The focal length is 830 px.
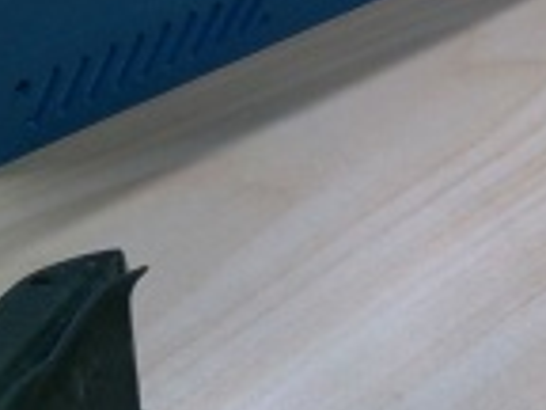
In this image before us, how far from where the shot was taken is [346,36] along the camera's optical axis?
0.21 meters

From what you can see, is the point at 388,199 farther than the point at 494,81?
No

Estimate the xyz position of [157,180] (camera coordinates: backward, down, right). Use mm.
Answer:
(-185, -5, -25)

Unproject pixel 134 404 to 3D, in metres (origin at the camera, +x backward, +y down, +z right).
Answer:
(-0.097, 0.023, -0.016)

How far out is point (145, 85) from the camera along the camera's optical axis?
0.635 ft

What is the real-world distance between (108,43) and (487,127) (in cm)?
8.9

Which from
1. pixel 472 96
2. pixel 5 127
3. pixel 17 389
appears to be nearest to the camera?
pixel 17 389

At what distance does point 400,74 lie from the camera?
206 millimetres

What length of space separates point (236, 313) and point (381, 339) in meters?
0.03

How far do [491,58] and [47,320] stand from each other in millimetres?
159

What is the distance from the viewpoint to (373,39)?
213 mm

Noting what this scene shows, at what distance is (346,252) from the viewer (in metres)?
0.17

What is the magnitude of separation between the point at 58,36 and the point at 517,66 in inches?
4.43

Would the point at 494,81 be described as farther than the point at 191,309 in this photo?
Yes

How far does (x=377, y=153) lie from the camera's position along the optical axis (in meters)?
0.19

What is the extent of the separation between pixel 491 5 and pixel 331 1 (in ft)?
0.15

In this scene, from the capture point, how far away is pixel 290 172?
18.7 cm

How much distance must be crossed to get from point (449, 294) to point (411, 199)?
0.083ft

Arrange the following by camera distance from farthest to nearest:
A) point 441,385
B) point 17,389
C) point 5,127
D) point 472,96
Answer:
1. point 472,96
2. point 5,127
3. point 441,385
4. point 17,389

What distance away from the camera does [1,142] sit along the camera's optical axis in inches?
7.09

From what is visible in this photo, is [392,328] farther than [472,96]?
No

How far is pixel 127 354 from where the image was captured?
0.312 ft

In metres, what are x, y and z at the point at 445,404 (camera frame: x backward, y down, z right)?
(-0.154, 0.038, 0.033)
